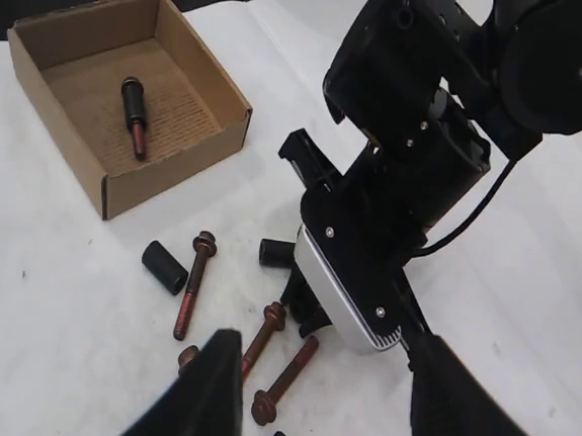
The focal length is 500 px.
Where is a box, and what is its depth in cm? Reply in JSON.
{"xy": [61, 111], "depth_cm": 33.3}
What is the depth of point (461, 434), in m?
0.086
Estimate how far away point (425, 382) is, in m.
0.107
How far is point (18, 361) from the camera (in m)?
0.294
